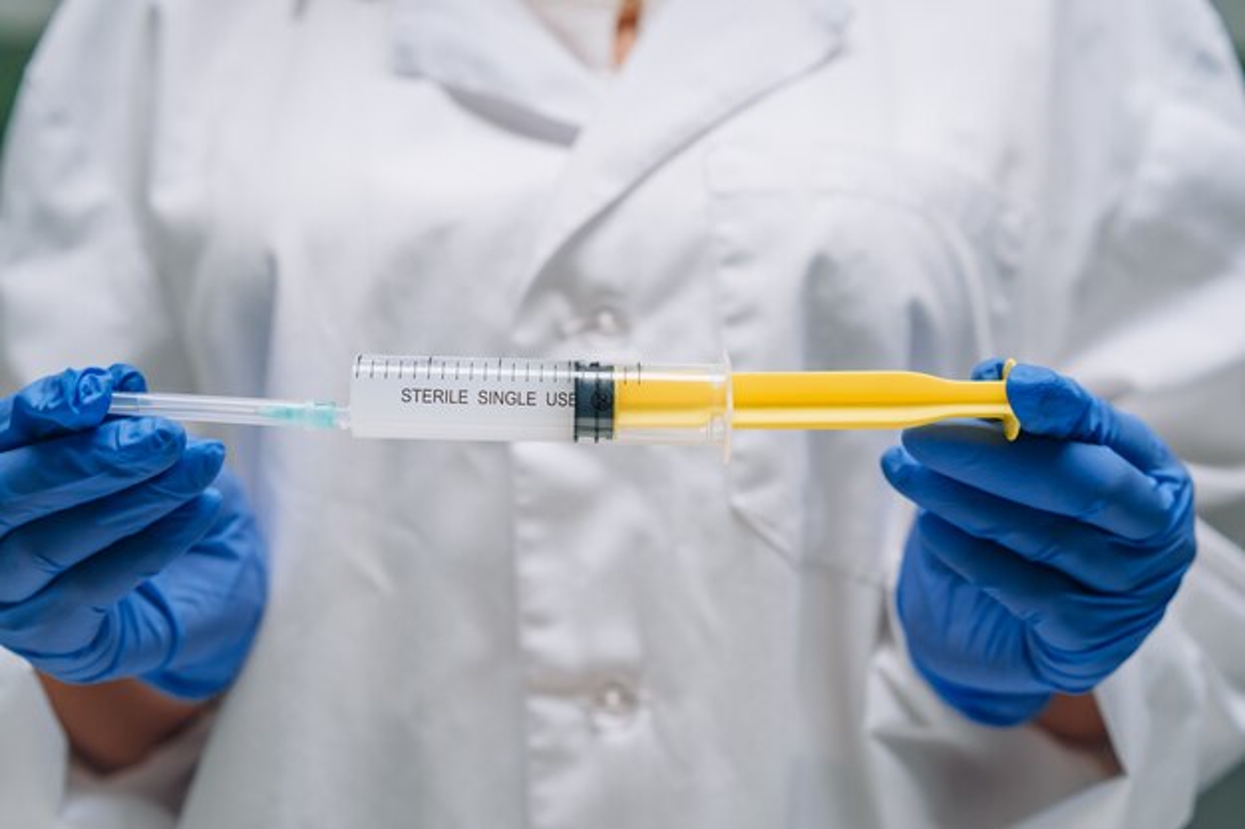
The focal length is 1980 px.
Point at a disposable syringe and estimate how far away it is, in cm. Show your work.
Position in the image: (595, 402)
Opposite edges: (110, 410), (1001, 402)
Size in the image = sqrt((1001 - 110)**2 + (410 - 402)**2) = 891 px
True size ~ 21.7 cm
Distance = focal length * true size / size in the image = 1980 * 21.7 / 891 = 48.2 cm
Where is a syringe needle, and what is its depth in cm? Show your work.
Position in the image: (227, 410)
Opposite edges: (112, 402), (347, 416)
Size in the image = sqrt((347 - 112)**2 + (416 - 402)**2) = 235 px
True size ~ 5.7 cm
Distance = focal length * true size / size in the image = 1980 * 5.7 / 235 = 48.0 cm
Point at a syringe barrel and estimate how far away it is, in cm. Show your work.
Position in the image: (537, 398)
Opposite edges: (351, 394), (728, 406)
Size in the image = sqrt((728 - 351)**2 + (406 - 394)**2) = 377 px
True size ~ 9.2 cm
Distance = focal length * true size / size in the image = 1980 * 9.2 / 377 = 48.3 cm
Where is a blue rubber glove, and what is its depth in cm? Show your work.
Position in the image: (1037, 547)
Opposite edges: (965, 714), (1096, 400)
Size in the image = sqrt((1096 - 965)**2 + (714 - 400)**2) = 340 px
True size ~ 8.8 cm
Distance = focal length * true size / size in the image = 1980 * 8.8 / 340 = 51.2 cm
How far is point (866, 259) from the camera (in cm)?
55.6
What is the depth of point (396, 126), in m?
0.569
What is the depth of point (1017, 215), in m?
0.587
